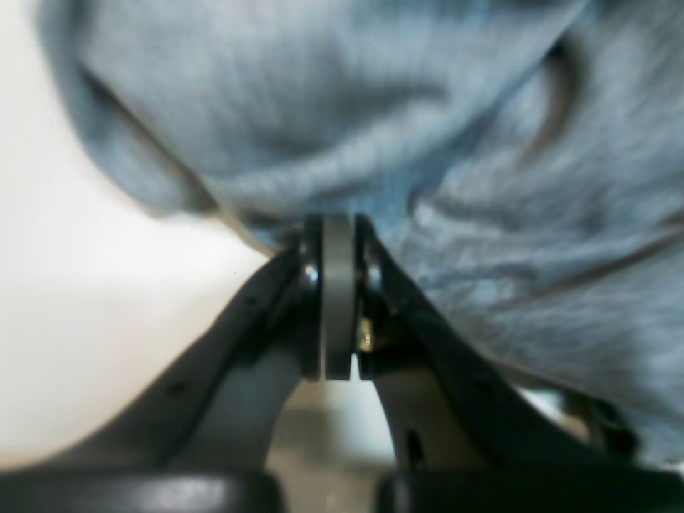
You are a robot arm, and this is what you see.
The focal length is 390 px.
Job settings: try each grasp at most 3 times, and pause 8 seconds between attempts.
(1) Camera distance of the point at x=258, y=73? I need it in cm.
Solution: Around 12.2 cm.
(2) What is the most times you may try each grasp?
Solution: You can try each grasp at most 3 times, so my limit is 3 times.
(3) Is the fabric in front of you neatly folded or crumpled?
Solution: Crumpled
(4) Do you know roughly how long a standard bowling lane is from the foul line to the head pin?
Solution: About 18 metres (60 feet)
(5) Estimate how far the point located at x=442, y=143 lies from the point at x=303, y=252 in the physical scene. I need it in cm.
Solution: Around 6.5 cm.
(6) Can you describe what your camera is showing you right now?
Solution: A large piece of grey-blue fabric lies rumpled across a pale surface, filling much of the upper and right side of the view. My dark gripper reaches in from the bottom, with its tip close to the cloth. The picture is rather blurry.
